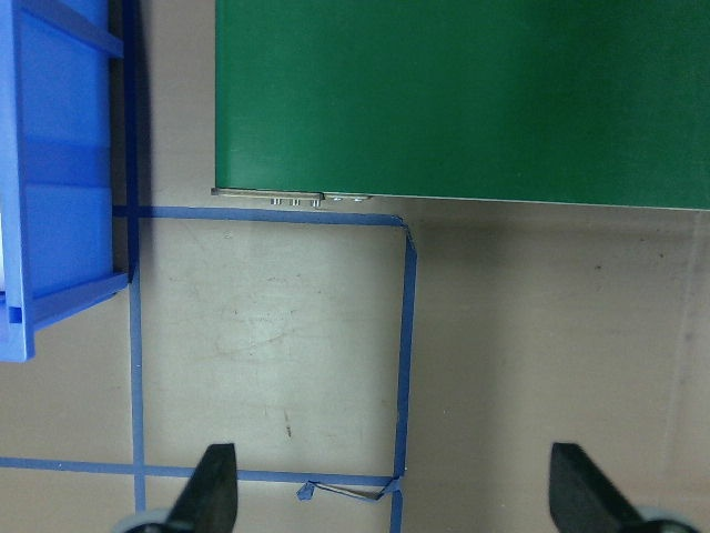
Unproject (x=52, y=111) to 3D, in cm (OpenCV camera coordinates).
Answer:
(-20.6, -10.6, 34.7)

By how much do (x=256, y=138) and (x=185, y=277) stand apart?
6.11 inches

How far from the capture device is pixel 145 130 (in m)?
0.430

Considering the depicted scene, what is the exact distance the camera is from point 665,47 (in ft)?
1.140

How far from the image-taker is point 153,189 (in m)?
0.437

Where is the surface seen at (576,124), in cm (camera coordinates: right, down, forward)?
(15.1, -9.9, 35.5)

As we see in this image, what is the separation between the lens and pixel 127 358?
18.16 inches

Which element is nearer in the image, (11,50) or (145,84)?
(11,50)

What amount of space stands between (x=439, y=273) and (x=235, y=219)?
18.1 cm

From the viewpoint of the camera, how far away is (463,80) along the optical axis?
35.2cm

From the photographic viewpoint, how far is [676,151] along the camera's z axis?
357 mm

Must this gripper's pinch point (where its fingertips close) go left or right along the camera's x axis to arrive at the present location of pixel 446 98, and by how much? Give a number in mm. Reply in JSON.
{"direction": "right", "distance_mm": 48}

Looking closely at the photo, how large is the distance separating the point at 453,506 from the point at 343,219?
0.932 feet

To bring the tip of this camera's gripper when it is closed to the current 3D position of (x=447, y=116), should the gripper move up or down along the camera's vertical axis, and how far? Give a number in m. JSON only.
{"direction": "up", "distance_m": 0.163}

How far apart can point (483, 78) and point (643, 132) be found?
11.8cm

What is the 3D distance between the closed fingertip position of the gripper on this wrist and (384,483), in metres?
0.344

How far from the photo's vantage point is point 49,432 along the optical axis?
47.4 centimetres

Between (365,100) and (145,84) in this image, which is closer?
(365,100)

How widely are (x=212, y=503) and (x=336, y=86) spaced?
0.968 ft

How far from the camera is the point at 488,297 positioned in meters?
0.447

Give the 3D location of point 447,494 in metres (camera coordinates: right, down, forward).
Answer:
(0.083, 0.209, 0.475)

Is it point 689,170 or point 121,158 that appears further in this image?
point 121,158

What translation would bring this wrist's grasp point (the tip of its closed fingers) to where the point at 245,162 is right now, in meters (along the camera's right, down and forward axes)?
(-0.091, -0.132, 0.201)

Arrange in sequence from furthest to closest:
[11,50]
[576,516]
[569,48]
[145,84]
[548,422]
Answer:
[548,422]
[145,84]
[569,48]
[11,50]
[576,516]

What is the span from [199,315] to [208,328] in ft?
0.044

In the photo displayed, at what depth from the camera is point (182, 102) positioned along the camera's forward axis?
0.426 metres

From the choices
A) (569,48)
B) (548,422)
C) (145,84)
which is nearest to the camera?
(569,48)
